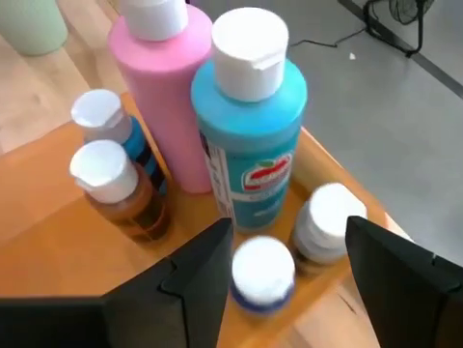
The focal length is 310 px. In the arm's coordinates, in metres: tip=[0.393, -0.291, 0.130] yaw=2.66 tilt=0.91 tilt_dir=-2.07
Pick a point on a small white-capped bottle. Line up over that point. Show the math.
Small white-capped bottle: at (261, 274)
Spot straight below the gripper: (288, 253)
Offset right in the image ≈ -0.011 m
Offset up in the image ≈ -0.008 m
Image right, in the arm's axes = (cos(yaw), sin(yaw)) = (cos(2.66), sin(2.66)) = (-0.886, 0.463)
Image up, in the arm's axes = (-sin(yaw), cos(yaw)) = (-0.463, -0.886)
Move = offset right · image right + offset up · image up = -0.011 · (-0.886, 0.463) + (-0.008) · (-0.463, -0.886) = (0.013, 0.002) m
Target = tip + move = (0.393, -0.291) + (0.013, 0.002) = (0.406, -0.289) m
Distance to move = √(0.013² + 0.002²) = 0.013 m
Already lined up (within 0.02 m)? 0.013 < 0.02, so yes
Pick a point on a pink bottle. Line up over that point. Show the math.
Pink bottle: at (168, 87)
Spot straight below the gripper: (288, 253)
Offset right in the image ≈ -0.055 m
Offset up in the image ≈ 0.067 m
Image right, in the arm's axes = (cos(yaw), sin(yaw)) = (cos(2.66), sin(2.66)) = (-0.886, 0.463)
Image up, in the arm's axes = (-sin(yaw), cos(yaw)) = (-0.463, -0.886)
Move = offset right · image right + offset up · image up = -0.055 · (-0.886, 0.463) + 0.067 · (-0.463, -0.886) = (0.018, -0.085) m
Target = tip + move = (0.393, -0.291) + (0.018, -0.085) = (0.411, -0.376) m
Distance to move = √(0.018² + (-0.085)²) = 0.087 m
Already lined up (within 0.02 m)? 0.087 ≥ 0.02, so no
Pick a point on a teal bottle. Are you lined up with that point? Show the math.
Teal bottle: at (252, 126)
Spot straight below the gripper: (288, 253)
Offset right in the image ≈ -0.016 m
Offset up in the image ≈ 0.039 m
Image right, in the arm's axes = (cos(yaw), sin(yaw)) = (cos(2.66), sin(2.66)) = (-0.886, 0.463)
Image up, in the arm's axes = (-sin(yaw), cos(yaw)) = (-0.463, -0.886)
Move = offset right · image right + offset up · image up = -0.016 · (-0.886, 0.463) + 0.039 · (-0.463, -0.886) = (-0.004, -0.042) m
Target = tip + move = (0.393, -0.291) + (-0.004, -0.042) = (0.389, -0.333) m
Distance to move = √((-0.004)² + (-0.042)²) = 0.042 m
Lined up (within 0.02 m)? 0.042 ≥ 0.02, so no
